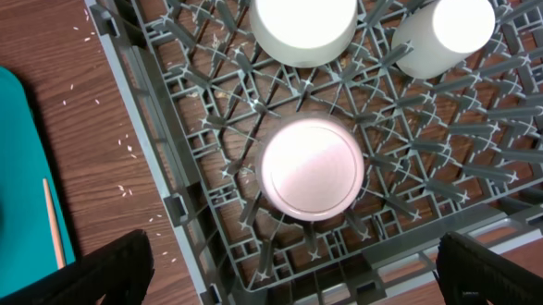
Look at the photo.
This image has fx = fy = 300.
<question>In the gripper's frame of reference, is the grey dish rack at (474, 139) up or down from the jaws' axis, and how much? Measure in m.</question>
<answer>0.084 m down</answer>
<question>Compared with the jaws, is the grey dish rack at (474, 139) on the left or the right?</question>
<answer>right</answer>
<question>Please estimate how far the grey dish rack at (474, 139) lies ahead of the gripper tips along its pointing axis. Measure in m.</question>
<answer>0.266 m</answer>
